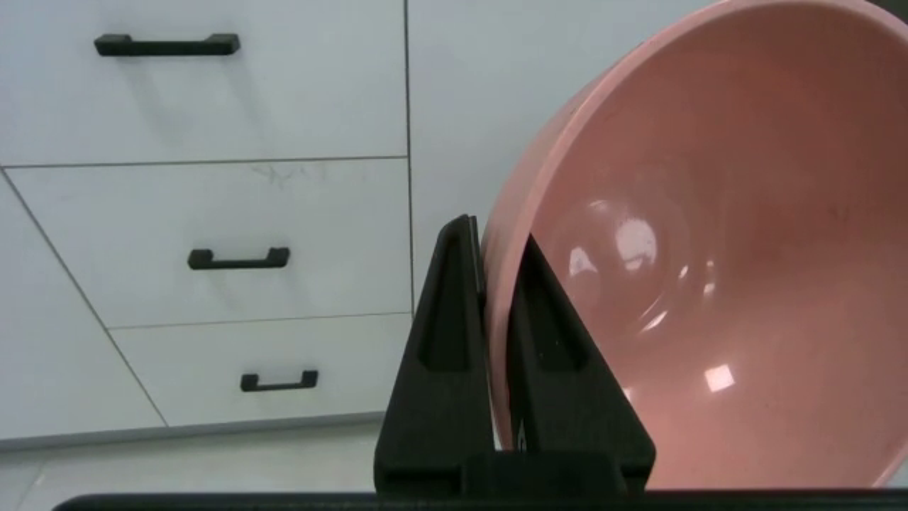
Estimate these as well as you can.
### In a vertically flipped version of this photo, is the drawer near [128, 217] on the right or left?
left

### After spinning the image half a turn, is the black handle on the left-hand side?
no

